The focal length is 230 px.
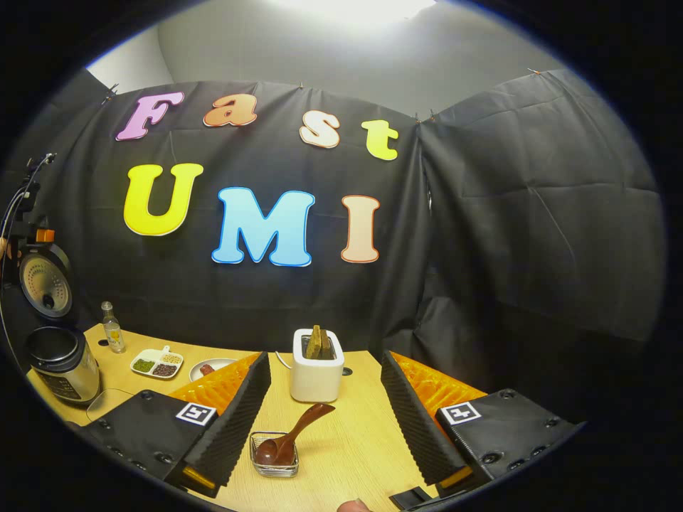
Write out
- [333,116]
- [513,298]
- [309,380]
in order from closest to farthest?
1. [309,380]
2. [513,298]
3. [333,116]

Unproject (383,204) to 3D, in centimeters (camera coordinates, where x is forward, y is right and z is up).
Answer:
(93.5, 17.9, 24.8)

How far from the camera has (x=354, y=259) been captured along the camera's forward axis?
2.914 feet

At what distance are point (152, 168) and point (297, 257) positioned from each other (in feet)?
2.325

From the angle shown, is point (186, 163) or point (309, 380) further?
point (186, 163)

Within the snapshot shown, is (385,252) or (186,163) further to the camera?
(385,252)

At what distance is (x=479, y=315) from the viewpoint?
2.336 ft

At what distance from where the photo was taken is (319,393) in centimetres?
45.7

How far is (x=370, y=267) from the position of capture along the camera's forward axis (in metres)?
0.918

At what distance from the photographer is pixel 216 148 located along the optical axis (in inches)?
26.75

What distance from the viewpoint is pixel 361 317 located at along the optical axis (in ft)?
3.011

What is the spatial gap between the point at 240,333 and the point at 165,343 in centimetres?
31.8

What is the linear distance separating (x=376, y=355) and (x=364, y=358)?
0.186 m

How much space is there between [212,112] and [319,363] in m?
1.083

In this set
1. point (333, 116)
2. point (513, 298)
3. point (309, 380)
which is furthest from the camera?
point (333, 116)

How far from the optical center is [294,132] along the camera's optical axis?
0.794 meters

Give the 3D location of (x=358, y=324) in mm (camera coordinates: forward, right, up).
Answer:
(915, 76, -326)

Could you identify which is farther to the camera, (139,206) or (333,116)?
(333,116)

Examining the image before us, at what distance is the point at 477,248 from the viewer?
0.746 meters

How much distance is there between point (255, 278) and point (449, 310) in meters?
0.776

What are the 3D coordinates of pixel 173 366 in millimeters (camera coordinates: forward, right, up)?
(465, -500, -379)

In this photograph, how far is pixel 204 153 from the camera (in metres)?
0.663

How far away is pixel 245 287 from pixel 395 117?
118.8 cm
